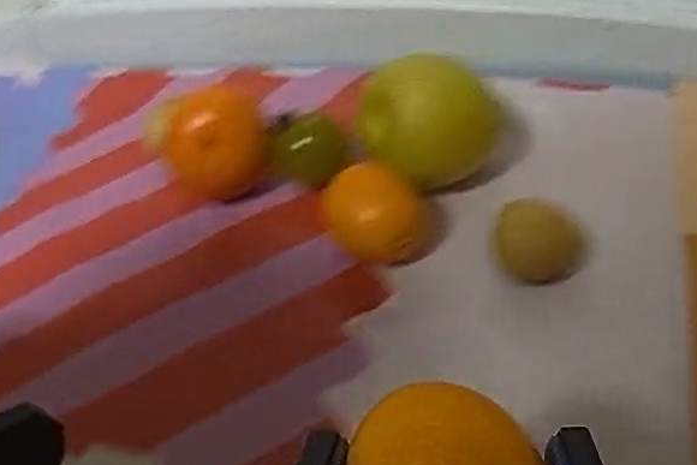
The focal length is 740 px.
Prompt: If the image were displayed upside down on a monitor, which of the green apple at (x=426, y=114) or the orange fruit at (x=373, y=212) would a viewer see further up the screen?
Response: The orange fruit.

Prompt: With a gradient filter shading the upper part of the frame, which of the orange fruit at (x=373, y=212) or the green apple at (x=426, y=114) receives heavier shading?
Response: The green apple.

